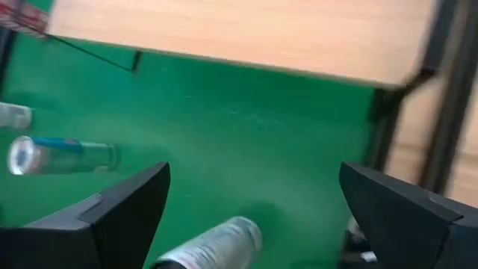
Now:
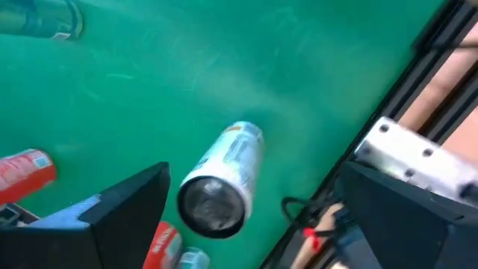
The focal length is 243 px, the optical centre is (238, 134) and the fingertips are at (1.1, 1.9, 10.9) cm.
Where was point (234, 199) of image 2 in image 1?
out of view
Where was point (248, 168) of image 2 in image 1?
[219, 258]
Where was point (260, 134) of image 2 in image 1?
[252, 227]
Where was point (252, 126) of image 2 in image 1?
[245, 220]
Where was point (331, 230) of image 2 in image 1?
out of view
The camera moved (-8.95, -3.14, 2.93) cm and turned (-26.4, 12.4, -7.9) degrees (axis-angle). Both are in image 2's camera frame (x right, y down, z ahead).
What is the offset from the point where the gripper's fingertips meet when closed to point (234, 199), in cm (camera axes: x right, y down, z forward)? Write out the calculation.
Same point in image 1: out of view, so can't triangulate
Depth by eye ~ 17.8 cm
Right of the camera = (x - centre x) * depth / focal length = (234 - 238) * 17.8 / 243 = -0.3 cm
Down from the camera = (y - centre y) * depth / focal length = (199 - 134) * 17.8 / 243 = 4.8 cm
Offset = (right, down, depth) - fingertips = (-0.3, 4.8, 17.8) - (1.1, 1.9, 10.9) = (-1.4, 2.9, 6.9) cm
Would the fingertips close on that exact spot? no
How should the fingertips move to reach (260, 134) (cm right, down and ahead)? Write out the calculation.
Same point in image 1: (252, 227)
Lens distortion: small
Without the rotation = (252, 227) rotated by (26.4, -12.4, 7.9) degrees = (194, 109)
Parallax in x = 194 - 260 = -66 px
Pixels from centre = 194 - 238 = -44 px
Depth = (focal length * move right - pixels from centre * move ahead) / parallax = (243 * (-8.95) - (-44) * 2.93) / (-66) = (-2174.85 - (-128.92)) / (-66) = -2045.93 / (-66) = 31.0 cm
Right of the camera = (x - centre x) * depth / focal length = (260 - 238) * 31.0 / 243 = 2.8 cm
Down from the camera = (y - centre y) * depth / focal length = (134 - 134) * 31.0 / 243 = 0.0 cm
Offset = (right, down, depth) - fingertips = (2.8, 0.0, 31.0) - (1.1, 1.9, 10.9) = (1.7, -1.9, 20.1) cm
Would the fingertips close on that exact spot? no
